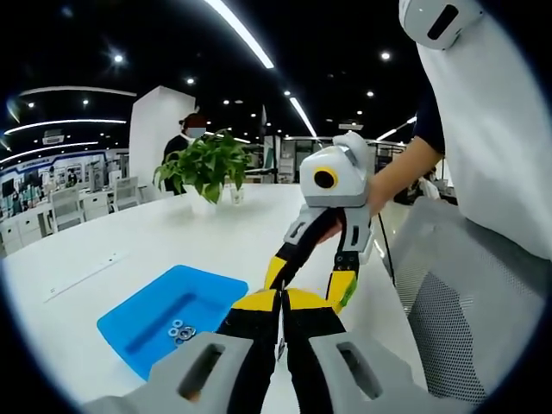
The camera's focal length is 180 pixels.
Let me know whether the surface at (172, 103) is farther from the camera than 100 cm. yes
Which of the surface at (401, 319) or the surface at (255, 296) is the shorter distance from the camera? the surface at (255, 296)
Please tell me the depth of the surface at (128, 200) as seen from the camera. 201.2 cm
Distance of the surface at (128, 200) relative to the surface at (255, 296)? 293.8 cm
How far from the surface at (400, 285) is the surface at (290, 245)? 25.4 cm
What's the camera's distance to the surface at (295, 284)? 28.5 cm
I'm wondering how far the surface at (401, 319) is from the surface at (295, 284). 18.3 cm
